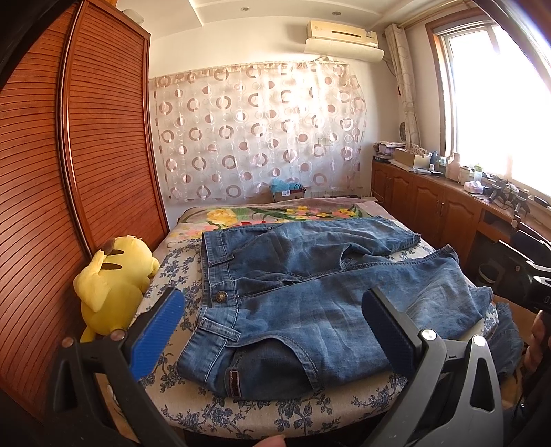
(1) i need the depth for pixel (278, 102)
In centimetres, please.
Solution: 184.9
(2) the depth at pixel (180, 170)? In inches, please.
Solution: 80.4
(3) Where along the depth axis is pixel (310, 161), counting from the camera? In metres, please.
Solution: 2.130
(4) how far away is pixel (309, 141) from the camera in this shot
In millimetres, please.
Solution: 2041
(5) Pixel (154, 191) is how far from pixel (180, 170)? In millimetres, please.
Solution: 961
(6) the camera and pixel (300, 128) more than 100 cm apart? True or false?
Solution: True.
